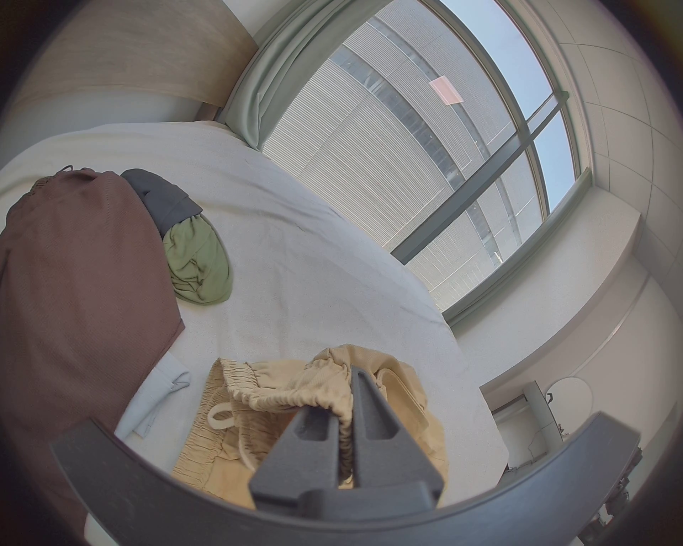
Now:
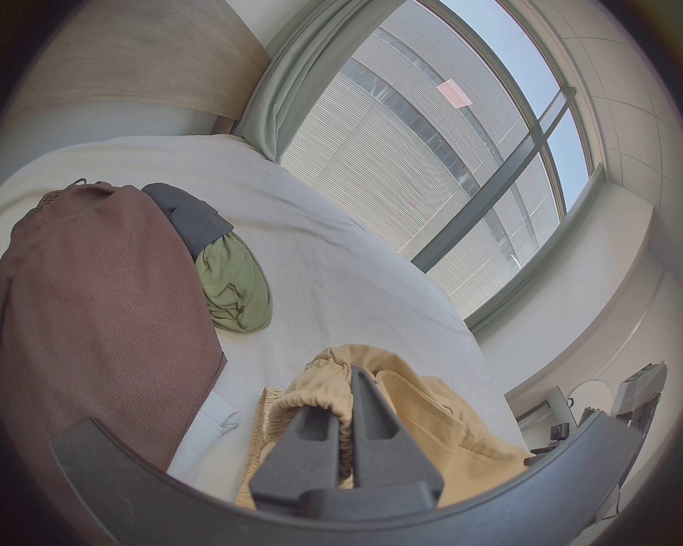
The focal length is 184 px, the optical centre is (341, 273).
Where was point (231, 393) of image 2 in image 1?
[185, 356]
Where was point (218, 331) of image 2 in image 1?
[179, 300]
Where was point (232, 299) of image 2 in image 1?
[193, 273]
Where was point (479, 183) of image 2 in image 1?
[465, 180]
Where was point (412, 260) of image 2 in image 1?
[392, 252]
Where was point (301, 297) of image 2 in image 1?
[263, 277]
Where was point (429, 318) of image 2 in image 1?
[401, 306]
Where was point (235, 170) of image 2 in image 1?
[213, 156]
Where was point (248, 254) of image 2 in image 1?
[213, 234]
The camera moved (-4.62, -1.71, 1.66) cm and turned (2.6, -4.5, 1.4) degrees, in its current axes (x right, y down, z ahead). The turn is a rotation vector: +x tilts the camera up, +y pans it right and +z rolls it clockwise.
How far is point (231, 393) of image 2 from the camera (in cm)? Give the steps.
Match in image 1: (185, 356)
Lens distortion: too large to triangulate
Depth by eye ≈ 14.5 cm
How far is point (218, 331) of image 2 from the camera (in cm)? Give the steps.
Match in image 1: (179, 300)
Lens distortion: too large to triangulate
Depth by eye ≈ 18.1 cm
